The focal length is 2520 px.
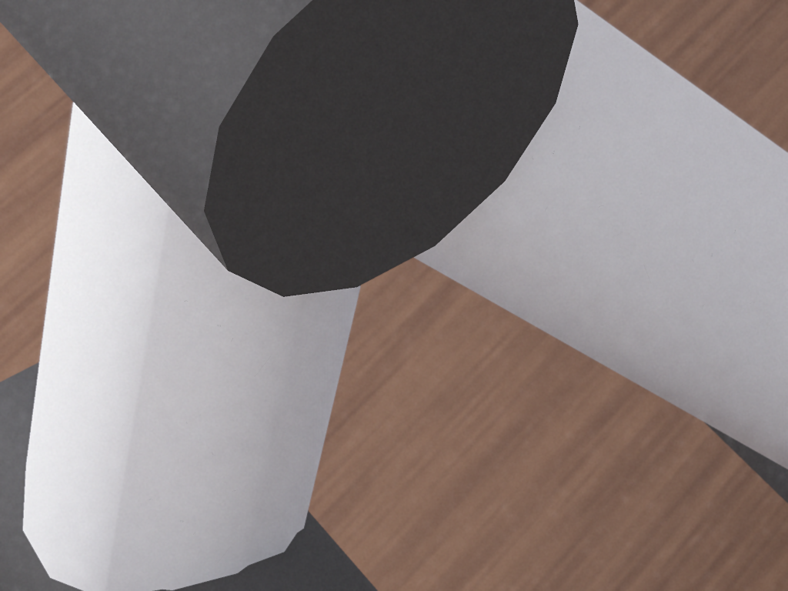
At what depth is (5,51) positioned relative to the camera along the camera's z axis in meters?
1.046

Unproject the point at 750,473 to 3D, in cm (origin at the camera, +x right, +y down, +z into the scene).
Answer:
(12.8, 6.4, 90.3)

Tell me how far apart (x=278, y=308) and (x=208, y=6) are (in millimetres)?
104

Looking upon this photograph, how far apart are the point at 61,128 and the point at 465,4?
48.3cm

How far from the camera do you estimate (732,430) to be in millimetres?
738

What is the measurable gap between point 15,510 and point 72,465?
5.0 cm

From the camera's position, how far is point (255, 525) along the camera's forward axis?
2.203 feet

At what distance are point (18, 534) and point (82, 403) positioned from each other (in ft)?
0.231

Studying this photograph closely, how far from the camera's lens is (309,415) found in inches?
25.88

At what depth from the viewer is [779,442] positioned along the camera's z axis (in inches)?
29.10

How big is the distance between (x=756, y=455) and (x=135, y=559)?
226 millimetres

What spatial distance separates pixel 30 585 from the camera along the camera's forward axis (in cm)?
69.5

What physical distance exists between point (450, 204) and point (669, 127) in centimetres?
7.8

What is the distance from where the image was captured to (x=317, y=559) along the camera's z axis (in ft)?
2.283

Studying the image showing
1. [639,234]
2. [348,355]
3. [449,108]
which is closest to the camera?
[449,108]

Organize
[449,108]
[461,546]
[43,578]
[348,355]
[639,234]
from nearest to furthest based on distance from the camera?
[449,108], [639,234], [43,578], [461,546], [348,355]

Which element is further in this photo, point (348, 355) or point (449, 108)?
point (348, 355)

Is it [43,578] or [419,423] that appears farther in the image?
[419,423]

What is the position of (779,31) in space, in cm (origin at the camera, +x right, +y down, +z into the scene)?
(16.2, -11.1, 106.2)

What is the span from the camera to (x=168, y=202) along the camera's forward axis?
0.576 meters

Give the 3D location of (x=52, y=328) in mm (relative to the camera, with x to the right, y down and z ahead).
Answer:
(-88, 8, 650)

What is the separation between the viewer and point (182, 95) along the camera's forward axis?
1.773 feet

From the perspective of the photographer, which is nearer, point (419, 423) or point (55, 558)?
point (55, 558)
